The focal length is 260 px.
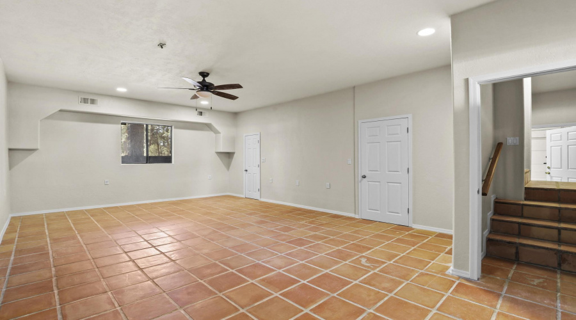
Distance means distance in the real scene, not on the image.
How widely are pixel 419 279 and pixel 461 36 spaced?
8.30 ft

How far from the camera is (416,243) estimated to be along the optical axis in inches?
150

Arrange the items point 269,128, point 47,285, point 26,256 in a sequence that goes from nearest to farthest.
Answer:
point 47,285
point 26,256
point 269,128

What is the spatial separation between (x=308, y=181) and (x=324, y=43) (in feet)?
12.1

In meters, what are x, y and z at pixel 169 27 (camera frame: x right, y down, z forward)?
(-1.39, -1.55, 3.10)

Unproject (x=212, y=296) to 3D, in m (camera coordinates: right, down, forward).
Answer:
(-0.68, 1.22, 2.36)

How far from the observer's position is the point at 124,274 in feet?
9.26

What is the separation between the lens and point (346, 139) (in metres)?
5.71

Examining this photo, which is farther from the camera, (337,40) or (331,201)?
(331,201)

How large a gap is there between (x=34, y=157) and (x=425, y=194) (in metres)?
8.10

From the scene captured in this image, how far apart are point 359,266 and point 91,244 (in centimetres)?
375

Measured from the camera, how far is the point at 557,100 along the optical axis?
16.9ft

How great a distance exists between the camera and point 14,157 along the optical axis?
5617mm

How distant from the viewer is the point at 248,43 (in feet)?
11.7

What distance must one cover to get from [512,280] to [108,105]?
8051 millimetres

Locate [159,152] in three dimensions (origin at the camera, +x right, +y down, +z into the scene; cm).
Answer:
(-381, -24, 783)

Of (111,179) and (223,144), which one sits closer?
(111,179)

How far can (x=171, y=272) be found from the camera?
2.86 metres

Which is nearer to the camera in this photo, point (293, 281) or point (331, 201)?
point (293, 281)

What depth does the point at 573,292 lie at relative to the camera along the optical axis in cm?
237

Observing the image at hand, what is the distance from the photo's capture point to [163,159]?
25.8 ft

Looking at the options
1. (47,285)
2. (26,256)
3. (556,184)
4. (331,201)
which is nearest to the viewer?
(47,285)

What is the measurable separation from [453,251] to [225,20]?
3518mm
